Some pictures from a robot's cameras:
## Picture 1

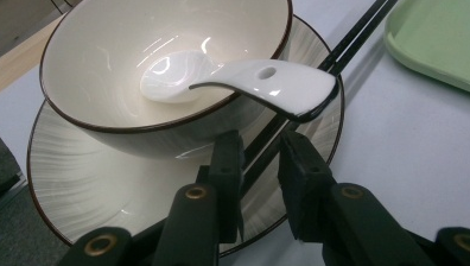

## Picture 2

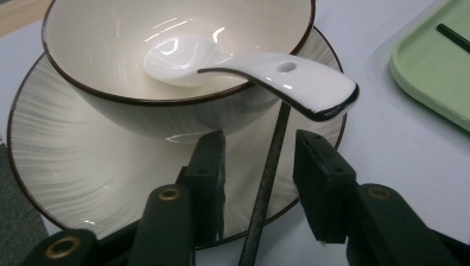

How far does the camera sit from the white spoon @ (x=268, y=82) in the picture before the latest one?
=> ~3.0 in.
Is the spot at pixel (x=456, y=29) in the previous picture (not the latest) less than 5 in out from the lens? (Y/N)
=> N.
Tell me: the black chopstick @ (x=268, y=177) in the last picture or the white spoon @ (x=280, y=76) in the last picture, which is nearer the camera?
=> The white spoon.
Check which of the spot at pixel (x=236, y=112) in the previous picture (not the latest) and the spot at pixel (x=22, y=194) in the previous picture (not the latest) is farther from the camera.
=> The spot at pixel (x=22, y=194) in the previous picture (not the latest).
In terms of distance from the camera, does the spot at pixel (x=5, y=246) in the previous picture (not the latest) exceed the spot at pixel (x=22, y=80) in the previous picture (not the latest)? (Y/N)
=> Y.
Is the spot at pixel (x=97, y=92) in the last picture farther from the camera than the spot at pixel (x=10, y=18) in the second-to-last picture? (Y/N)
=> N.
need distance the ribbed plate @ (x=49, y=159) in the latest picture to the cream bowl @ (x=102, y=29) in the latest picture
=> ~2.9 in.
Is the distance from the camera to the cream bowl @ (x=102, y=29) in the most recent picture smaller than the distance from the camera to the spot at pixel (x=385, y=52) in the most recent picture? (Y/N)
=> Y.
